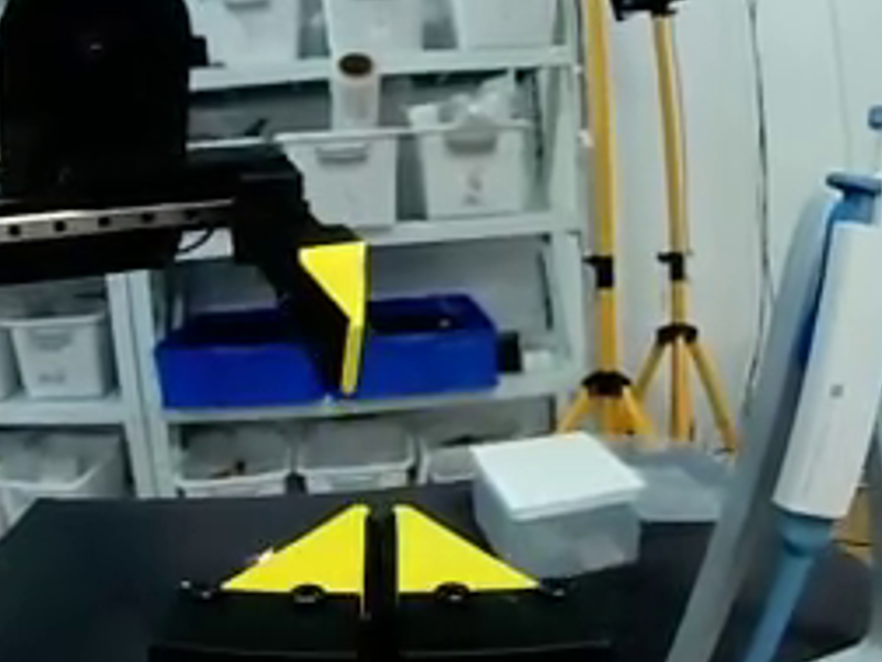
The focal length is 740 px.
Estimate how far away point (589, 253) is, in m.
1.770
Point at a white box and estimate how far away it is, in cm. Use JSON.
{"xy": [376, 8], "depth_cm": 181.2}
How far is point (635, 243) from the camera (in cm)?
233.3
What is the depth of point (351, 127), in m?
1.695
